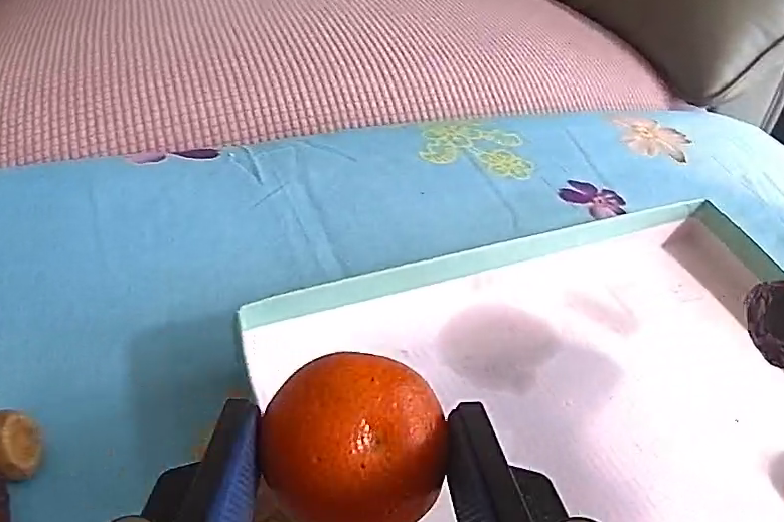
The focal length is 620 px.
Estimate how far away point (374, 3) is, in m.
0.575
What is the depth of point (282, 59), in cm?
47.0
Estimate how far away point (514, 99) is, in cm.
49.0
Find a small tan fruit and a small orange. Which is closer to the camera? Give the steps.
Small tan fruit: pixel (14, 446), depth ≈ 19.1 cm
Small orange: pixel (355, 431), depth ≈ 10.9 cm
Comparison: 10.9 < 19.1
Closer: small orange
